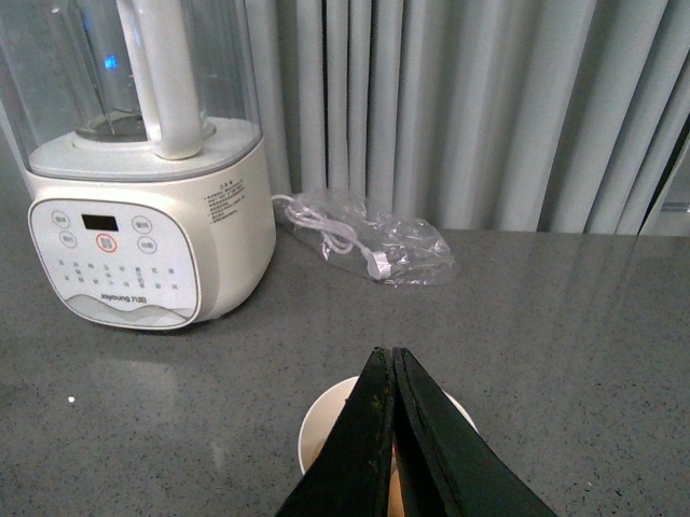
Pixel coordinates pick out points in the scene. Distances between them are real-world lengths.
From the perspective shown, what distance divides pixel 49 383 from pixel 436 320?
371 millimetres

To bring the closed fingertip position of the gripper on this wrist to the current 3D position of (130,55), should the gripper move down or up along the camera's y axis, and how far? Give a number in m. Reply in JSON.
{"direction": "up", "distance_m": 0.185}

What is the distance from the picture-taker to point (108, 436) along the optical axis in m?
0.332

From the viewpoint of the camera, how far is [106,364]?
0.398 metres

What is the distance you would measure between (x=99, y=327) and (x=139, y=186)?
0.622ft

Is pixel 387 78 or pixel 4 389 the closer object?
pixel 4 389

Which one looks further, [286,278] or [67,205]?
[286,278]

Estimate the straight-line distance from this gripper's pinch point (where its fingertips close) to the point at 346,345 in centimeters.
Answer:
32.8

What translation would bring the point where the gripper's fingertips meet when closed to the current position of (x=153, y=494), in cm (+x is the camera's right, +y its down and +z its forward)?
(-14.0, 13.7, 19.3)

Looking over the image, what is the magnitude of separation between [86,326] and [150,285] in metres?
0.125

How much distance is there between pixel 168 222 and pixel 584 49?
0.527 m

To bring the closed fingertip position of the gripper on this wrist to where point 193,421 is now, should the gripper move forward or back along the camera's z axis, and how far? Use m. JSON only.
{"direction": "forward", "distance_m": 0.244}

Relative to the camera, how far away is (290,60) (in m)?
0.551

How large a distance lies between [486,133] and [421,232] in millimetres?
173

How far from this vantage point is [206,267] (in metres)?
0.381

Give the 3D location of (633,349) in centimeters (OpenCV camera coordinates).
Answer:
(28.4, 8.4, 42.1)

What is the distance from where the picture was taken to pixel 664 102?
1.735 feet

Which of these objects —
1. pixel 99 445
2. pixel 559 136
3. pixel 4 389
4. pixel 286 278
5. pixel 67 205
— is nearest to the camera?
pixel 99 445

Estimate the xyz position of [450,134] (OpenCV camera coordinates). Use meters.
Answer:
(0.144, -0.181, 0.593)

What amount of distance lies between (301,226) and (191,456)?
1.138ft

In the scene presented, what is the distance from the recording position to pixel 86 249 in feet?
1.205

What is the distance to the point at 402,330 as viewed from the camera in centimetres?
44.4

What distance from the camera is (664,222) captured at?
0.635 metres

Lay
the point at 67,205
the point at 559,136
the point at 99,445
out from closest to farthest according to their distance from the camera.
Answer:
the point at 99,445 → the point at 67,205 → the point at 559,136

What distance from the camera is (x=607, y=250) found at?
0.593m

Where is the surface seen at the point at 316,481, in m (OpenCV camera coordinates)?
(-0.004, 0.031, 0.061)

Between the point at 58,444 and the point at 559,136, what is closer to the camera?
the point at 58,444
